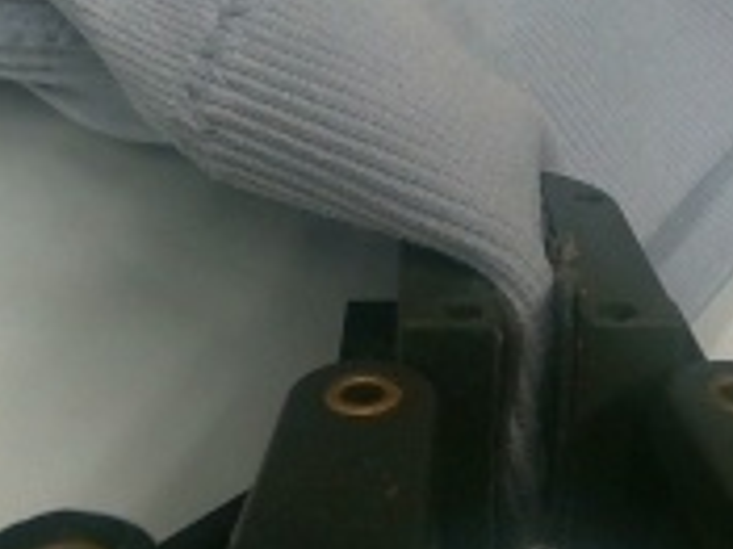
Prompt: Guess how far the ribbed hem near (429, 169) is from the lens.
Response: 90 mm

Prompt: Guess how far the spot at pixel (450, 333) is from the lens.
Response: 81 mm

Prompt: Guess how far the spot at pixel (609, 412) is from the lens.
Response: 80 mm

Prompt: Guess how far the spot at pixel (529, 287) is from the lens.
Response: 90 mm

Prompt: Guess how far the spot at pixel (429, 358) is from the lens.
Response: 82 mm

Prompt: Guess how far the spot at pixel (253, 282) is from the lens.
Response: 137 mm

